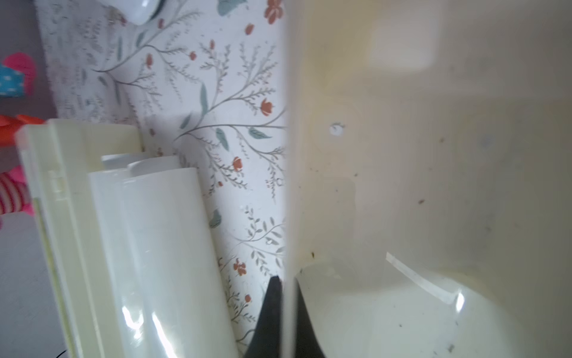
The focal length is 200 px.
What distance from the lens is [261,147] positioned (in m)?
0.159

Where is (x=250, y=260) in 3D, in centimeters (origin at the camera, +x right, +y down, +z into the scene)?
(-3.0, 7.3, 18.4)

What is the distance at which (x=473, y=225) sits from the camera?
100 mm

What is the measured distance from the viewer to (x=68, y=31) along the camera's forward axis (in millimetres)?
347

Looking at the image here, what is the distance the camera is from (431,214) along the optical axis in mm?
107

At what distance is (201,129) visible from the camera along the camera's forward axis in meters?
0.195

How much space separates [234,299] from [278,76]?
200 millimetres

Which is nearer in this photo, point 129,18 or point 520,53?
point 520,53

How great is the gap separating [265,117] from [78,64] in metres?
0.414

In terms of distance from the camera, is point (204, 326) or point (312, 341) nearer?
point (312, 341)

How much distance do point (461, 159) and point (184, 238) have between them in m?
0.198

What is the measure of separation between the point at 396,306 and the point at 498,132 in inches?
3.97

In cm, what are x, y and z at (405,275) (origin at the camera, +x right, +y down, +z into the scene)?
(7.1, 5.4, 11.6)

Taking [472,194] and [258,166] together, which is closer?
[472,194]

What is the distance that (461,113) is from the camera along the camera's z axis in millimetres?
96

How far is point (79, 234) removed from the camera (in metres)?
0.209

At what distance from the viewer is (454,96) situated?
0.096 meters

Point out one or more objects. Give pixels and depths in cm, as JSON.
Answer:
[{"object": "closed dispenser", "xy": [55, 185], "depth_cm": 20.1}, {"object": "rolls", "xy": [155, 247], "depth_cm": 16.2}]
